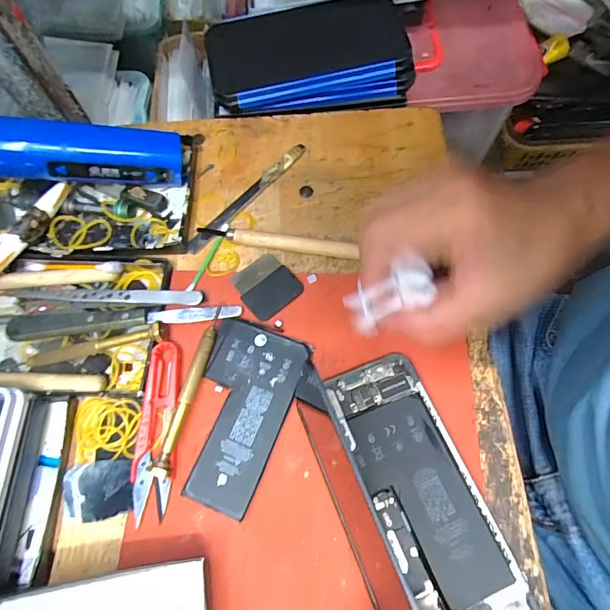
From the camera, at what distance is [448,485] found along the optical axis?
22.9 centimetres

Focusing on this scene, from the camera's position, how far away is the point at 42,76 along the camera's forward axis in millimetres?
283

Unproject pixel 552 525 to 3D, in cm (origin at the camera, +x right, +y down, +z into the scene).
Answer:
(20.9, 18.5, 34.4)

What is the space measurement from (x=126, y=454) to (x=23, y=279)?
0.473 ft

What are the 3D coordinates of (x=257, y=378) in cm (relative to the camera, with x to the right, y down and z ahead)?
(-3.0, 4.7, 25.8)

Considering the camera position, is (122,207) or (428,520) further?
(122,207)

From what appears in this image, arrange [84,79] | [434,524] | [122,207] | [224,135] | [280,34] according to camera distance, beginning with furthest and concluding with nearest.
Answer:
1. [84,79]
2. [280,34]
3. [224,135]
4. [122,207]
5. [434,524]

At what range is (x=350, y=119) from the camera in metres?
0.350

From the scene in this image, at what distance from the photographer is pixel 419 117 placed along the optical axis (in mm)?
349

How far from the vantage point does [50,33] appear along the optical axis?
0.490 metres

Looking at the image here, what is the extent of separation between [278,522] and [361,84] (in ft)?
1.128

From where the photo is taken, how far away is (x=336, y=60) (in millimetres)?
418

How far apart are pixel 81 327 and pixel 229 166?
0.167 m

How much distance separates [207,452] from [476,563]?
0.158 metres

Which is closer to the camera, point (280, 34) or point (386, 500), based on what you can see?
point (386, 500)

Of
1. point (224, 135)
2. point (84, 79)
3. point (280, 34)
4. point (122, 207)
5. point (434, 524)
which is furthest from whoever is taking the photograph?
point (84, 79)

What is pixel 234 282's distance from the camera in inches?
11.31

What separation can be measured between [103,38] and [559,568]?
74.1cm

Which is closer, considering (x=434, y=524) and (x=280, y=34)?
(x=434, y=524)

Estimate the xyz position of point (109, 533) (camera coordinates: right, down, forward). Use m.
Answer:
(-0.112, 0.132, 0.235)

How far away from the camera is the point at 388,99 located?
368 millimetres

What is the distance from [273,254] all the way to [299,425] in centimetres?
12.5

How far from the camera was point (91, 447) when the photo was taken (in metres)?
0.253
